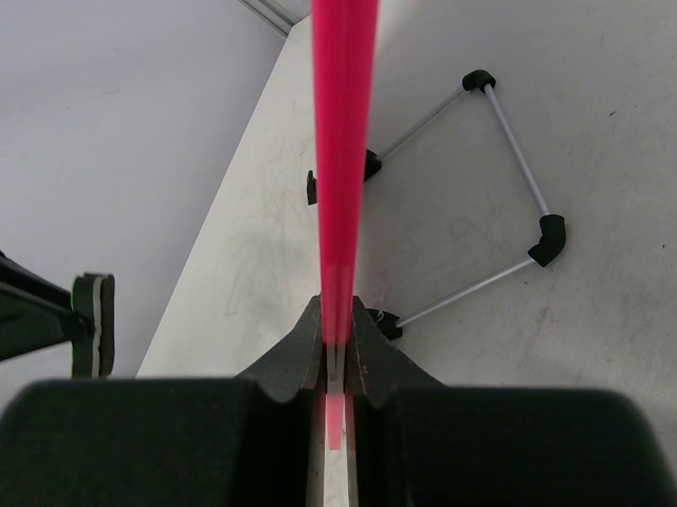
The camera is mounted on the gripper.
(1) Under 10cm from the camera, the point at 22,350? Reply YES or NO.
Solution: NO
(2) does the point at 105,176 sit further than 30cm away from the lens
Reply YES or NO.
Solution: YES
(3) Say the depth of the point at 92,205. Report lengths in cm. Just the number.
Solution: 64.6
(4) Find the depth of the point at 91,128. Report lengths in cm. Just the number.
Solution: 62.7
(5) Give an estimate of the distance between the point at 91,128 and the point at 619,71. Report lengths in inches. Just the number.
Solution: 26.7
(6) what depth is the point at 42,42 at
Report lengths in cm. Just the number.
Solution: 57.8
